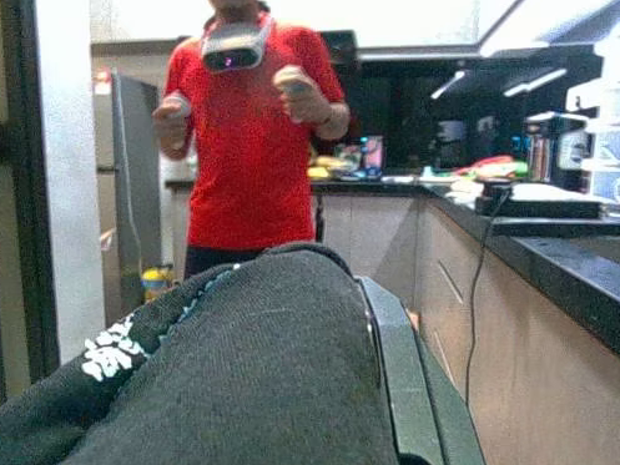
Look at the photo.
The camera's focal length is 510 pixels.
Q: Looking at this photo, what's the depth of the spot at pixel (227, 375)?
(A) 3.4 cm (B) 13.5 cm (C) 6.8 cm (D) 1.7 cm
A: (C) 6.8 cm
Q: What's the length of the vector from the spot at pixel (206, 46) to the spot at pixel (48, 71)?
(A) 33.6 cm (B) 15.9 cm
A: (A) 33.6 cm
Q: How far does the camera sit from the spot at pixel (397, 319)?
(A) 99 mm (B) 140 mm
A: (A) 99 mm
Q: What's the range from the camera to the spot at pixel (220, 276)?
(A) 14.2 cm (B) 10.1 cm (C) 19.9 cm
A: (B) 10.1 cm
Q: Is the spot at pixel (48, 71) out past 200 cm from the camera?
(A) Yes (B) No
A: (B) No
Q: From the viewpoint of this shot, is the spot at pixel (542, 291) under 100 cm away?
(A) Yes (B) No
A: (A) Yes
